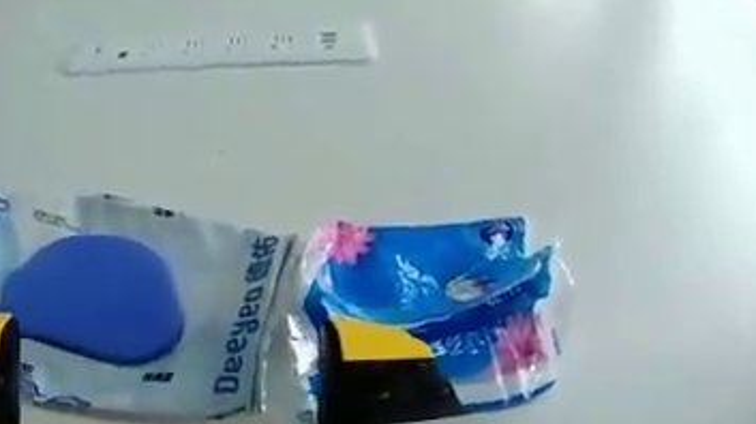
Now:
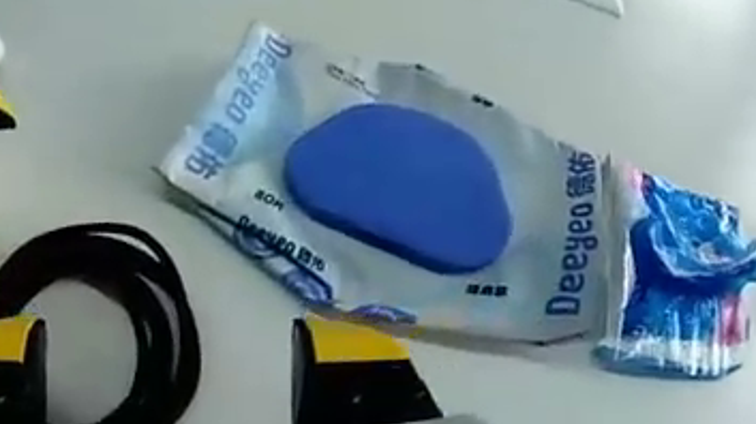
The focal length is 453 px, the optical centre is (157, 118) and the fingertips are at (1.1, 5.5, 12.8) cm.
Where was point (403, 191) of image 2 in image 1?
[86, 306]
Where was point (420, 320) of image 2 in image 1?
[94, 404]
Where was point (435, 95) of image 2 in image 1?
[123, 217]
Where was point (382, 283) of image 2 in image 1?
[76, 379]
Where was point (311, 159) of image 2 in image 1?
[19, 291]
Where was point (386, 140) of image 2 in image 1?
[78, 265]
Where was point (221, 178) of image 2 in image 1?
out of view
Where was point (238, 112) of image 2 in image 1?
out of view
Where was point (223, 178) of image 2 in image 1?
out of view
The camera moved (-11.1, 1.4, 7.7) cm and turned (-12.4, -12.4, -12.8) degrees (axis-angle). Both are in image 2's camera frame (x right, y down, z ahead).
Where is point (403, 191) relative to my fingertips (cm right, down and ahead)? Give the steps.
In image 1: (86, 306)
Lens distortion: too large to triangulate
Depth by eye: about 17.6 cm
Right of the camera: about 10.8 cm
Down from the camera: about 3.2 cm
From the fingertips = (right, down, depth) - fingertips = (10.8, 3.2, 17.6) - (1.1, 5.5, 12.8) = (9.7, -2.3, 4.8) cm
Would closing now pinch that exact spot? no
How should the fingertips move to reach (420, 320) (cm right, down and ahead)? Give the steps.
In image 1: (94, 404)
Lens distortion: too large to triangulate
Depth by eye: about 14.0 cm
Right of the camera: about 10.1 cm
Down from the camera: about 7.8 cm
From the fingertips = (right, down, depth) - fingertips = (10.1, 7.8, 14.0) - (1.1, 5.5, 12.8) = (9.0, 2.3, 1.2) cm
Would closing now pinch that exact spot? no
